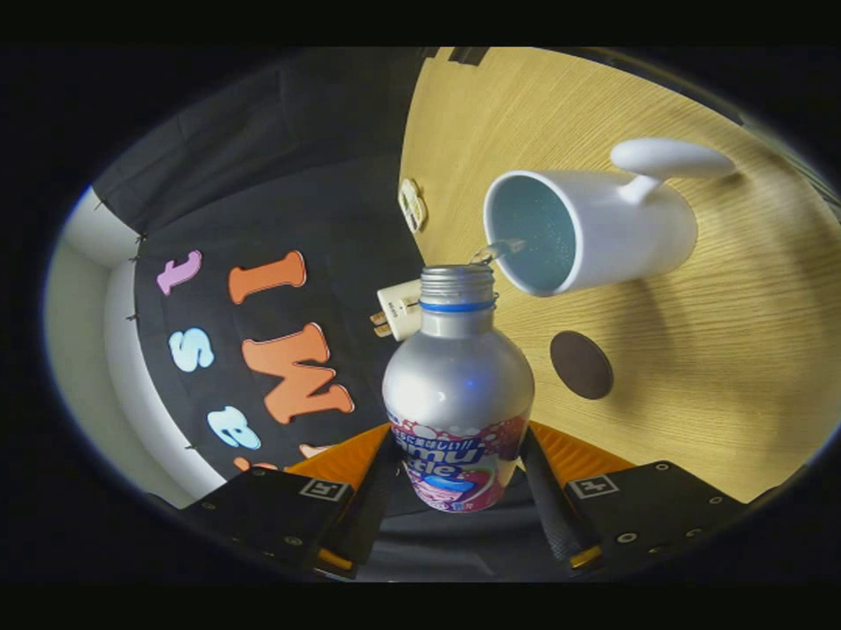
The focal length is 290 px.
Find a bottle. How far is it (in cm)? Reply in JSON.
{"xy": [456, 386], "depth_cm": 9.4}
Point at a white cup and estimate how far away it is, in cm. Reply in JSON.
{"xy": [604, 228], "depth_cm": 7.7}
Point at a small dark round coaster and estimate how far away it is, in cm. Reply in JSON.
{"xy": [581, 364], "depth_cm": 22.1}
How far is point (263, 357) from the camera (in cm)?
64.8
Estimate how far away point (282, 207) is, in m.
0.615
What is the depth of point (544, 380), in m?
0.296
